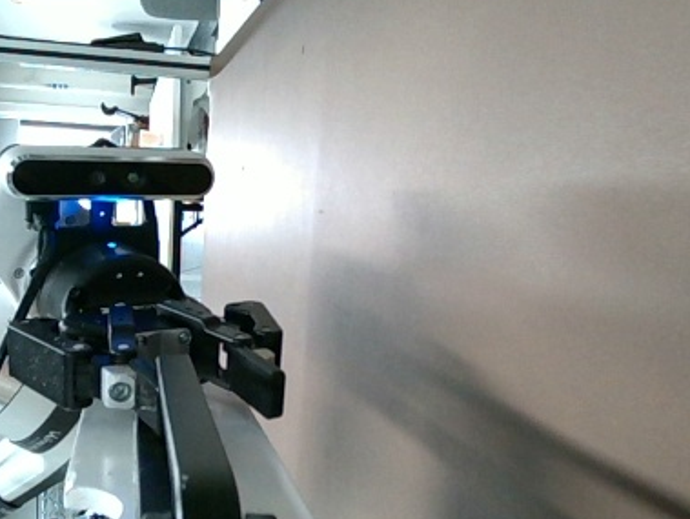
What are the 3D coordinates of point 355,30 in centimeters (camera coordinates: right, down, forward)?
(0.7, -17.8, 56.4)

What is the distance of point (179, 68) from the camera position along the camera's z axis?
130.9 cm

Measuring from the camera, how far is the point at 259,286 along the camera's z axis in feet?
2.816

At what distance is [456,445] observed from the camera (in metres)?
0.377

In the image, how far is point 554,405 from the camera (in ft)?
0.990

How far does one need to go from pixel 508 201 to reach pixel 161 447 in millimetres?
208

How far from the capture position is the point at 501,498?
1.097ft

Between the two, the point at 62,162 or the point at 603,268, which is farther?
the point at 62,162

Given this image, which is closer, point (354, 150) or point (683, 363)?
point (683, 363)

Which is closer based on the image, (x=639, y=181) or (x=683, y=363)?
(x=683, y=363)

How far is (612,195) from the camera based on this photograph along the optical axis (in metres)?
0.277

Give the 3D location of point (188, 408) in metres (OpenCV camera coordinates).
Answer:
(-0.041, 0.039, 0.181)

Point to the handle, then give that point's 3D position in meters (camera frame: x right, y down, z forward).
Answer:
(192, 463), at (-0.034, 0.046, 0.154)

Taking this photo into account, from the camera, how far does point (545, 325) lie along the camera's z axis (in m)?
0.311

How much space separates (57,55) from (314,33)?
0.754 metres

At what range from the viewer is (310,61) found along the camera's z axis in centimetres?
68.3

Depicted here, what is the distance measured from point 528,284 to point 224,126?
0.933m

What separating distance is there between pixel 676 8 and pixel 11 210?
337 millimetres
